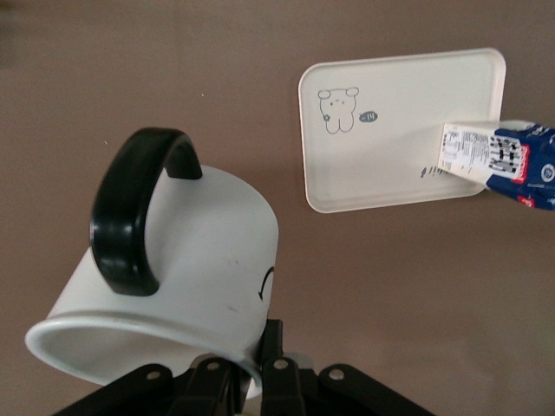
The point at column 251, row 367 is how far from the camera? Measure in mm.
~123 mm.
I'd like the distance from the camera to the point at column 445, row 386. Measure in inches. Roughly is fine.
~28 in.
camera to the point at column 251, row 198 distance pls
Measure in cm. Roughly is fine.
~16 cm.
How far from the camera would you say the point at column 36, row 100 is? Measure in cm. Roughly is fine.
~45 cm.
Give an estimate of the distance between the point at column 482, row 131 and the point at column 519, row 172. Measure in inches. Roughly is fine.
~3 in.
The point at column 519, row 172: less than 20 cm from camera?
No.
